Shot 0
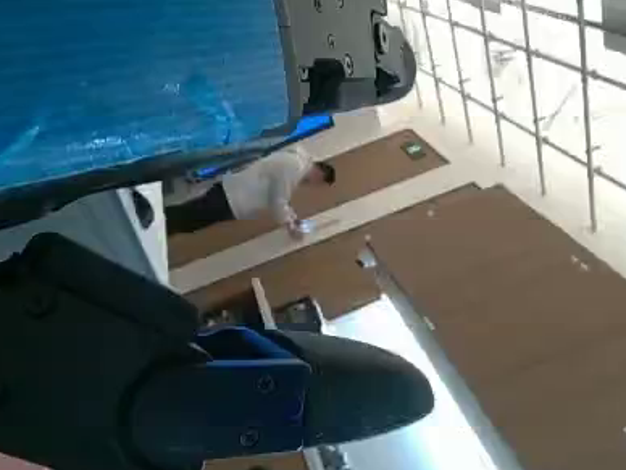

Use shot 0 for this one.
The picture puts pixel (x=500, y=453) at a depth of 241 cm.
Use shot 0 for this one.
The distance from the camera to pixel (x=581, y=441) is 235 cm.
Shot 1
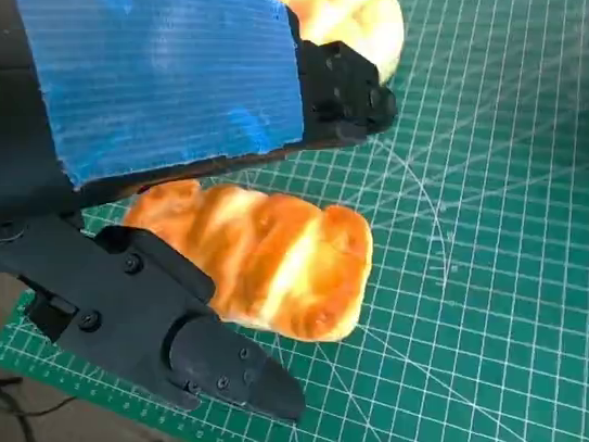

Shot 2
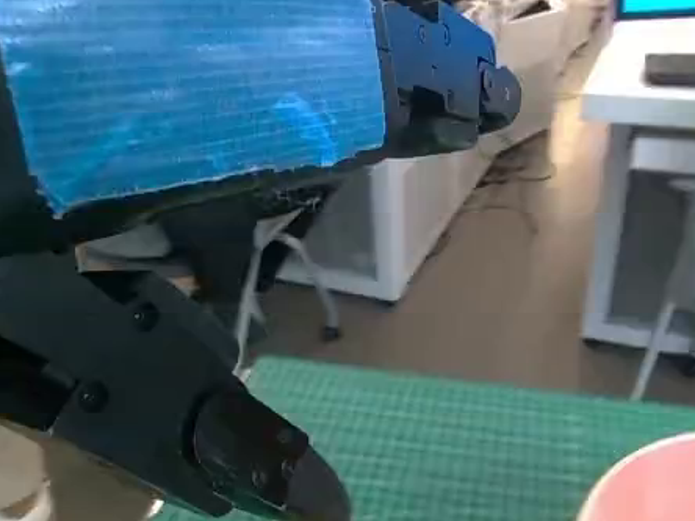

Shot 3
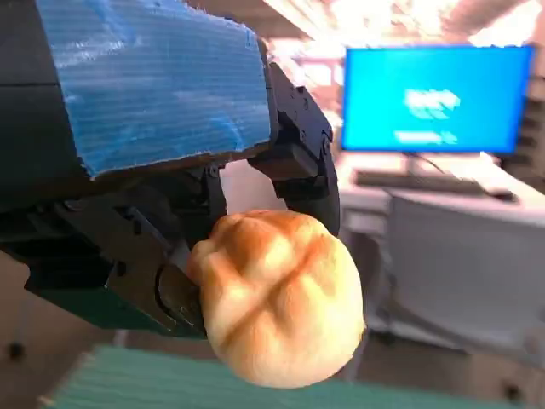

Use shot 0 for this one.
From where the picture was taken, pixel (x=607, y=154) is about 354 cm away.
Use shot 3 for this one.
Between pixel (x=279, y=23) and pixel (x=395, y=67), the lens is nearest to pixel (x=395, y=67).
